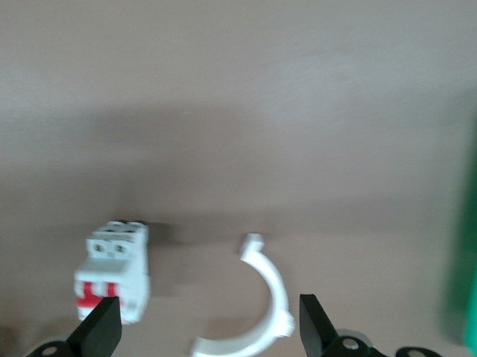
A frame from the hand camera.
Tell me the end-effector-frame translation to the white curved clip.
Right: 56 millimeters, down: 82 millimeters, forward: 115 millimeters
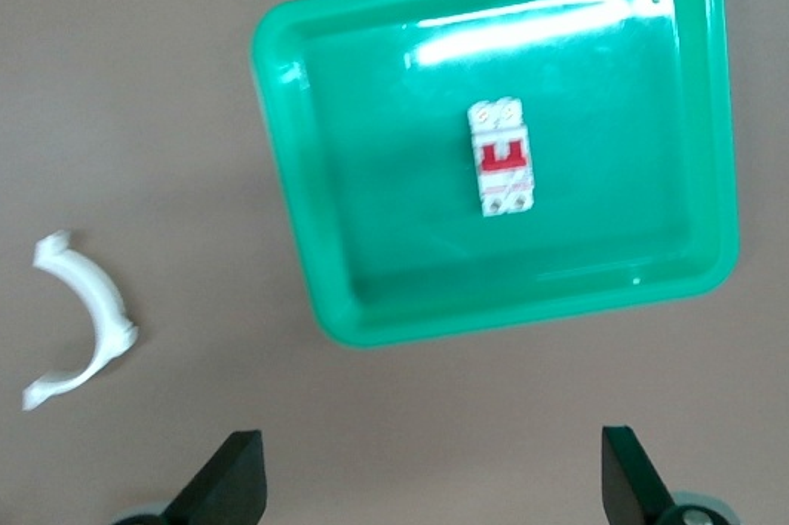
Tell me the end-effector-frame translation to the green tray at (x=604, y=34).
Right: 112 millimeters, up: 172 millimeters, forward: 281 millimeters
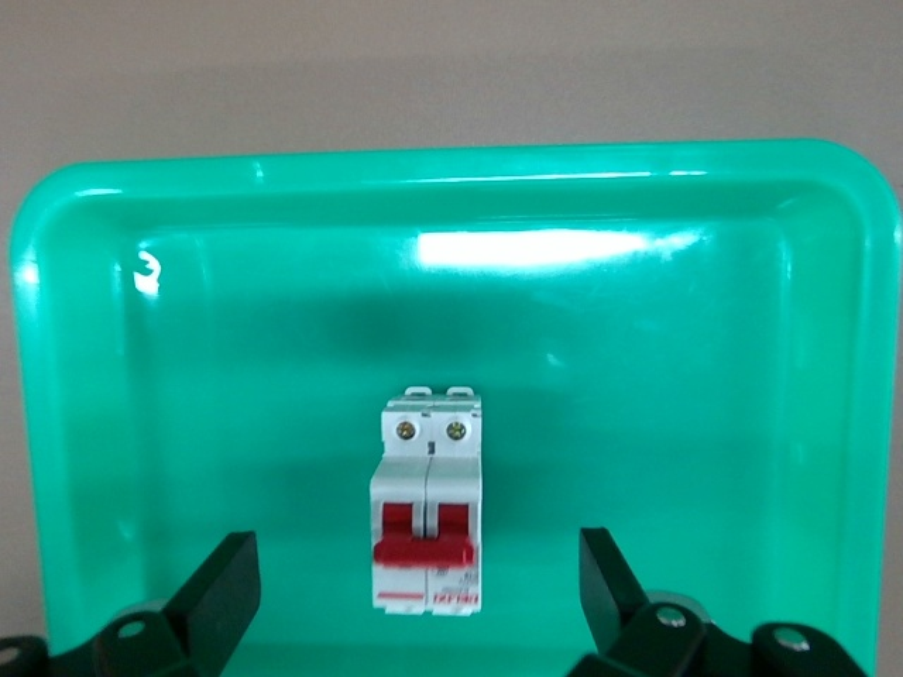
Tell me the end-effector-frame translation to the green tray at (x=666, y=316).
Right: 99 millimeters, up: 62 millimeters, forward: 68 millimeters
